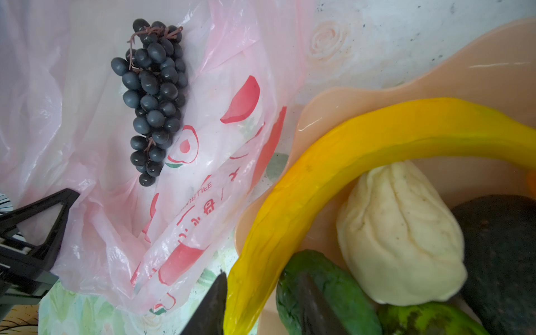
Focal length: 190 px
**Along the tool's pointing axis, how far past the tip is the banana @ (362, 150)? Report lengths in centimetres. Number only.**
3.7

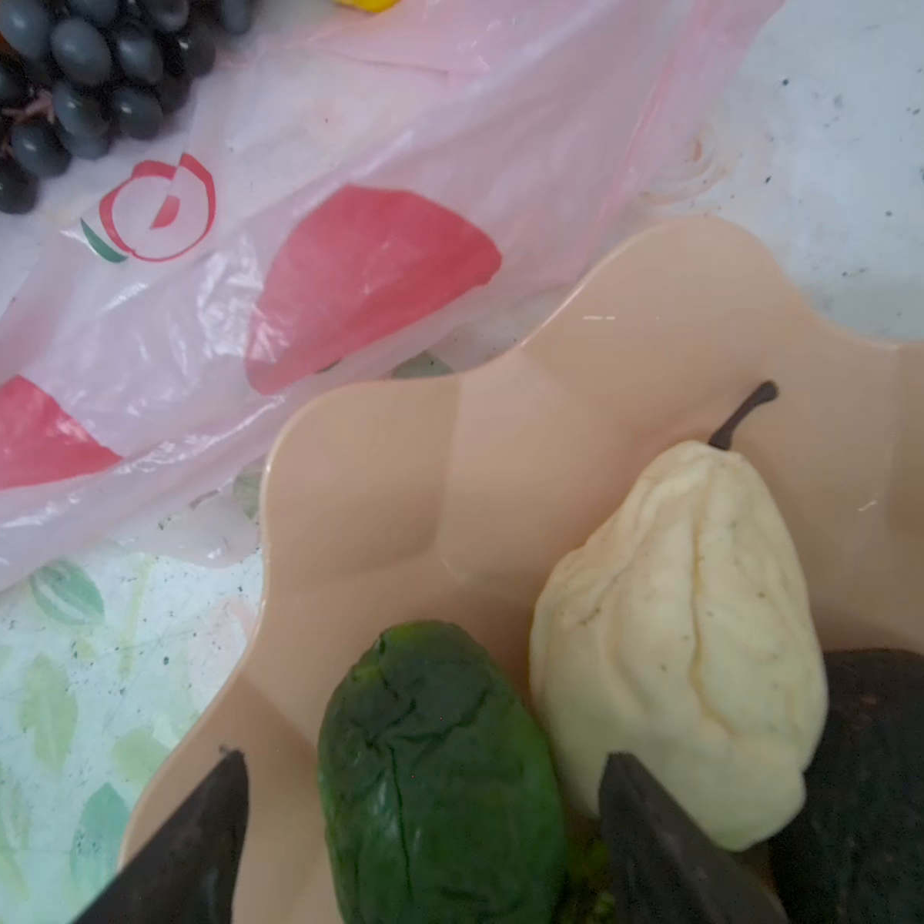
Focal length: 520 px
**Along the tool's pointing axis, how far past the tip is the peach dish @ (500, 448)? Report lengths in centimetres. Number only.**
6.5

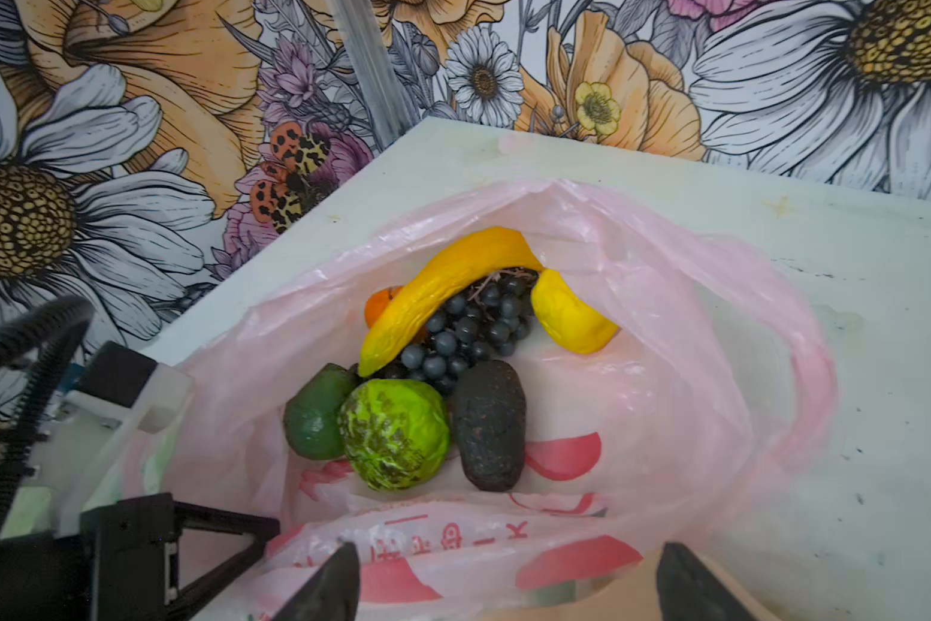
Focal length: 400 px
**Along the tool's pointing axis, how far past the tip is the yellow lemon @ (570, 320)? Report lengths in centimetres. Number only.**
21.3

